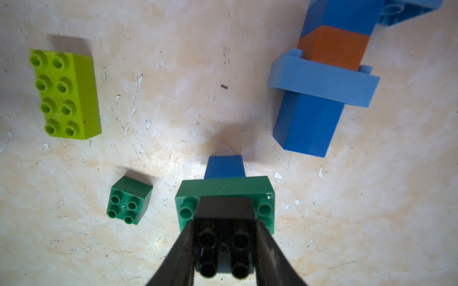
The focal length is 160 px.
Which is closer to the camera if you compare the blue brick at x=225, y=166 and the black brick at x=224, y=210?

The black brick

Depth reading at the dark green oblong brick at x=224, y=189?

Approx. 10.3 cm

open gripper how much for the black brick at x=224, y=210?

Approx. 3.1 cm

